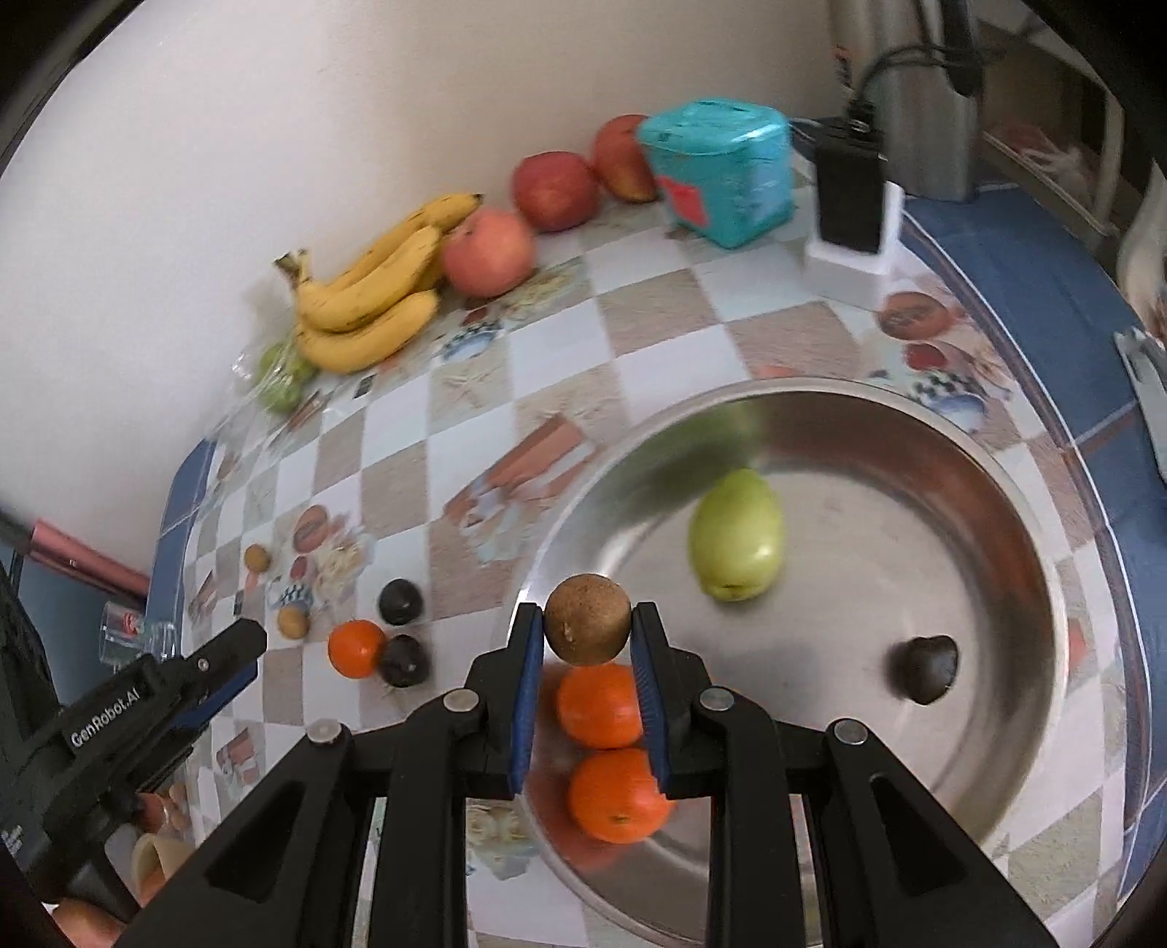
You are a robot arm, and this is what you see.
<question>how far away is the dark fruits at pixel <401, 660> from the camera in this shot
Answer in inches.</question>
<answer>~8.1 inches</answer>
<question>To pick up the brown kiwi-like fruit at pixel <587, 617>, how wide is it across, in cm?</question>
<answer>~2.2 centimetres</answer>
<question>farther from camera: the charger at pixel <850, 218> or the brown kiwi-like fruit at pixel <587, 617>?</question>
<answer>the charger</answer>
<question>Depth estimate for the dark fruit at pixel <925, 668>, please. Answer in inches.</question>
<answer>~4.6 inches</answer>
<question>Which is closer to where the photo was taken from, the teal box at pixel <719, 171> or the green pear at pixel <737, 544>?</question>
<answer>the green pear</answer>
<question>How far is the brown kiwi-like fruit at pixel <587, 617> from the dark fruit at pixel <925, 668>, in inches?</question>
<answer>~5.0 inches</answer>
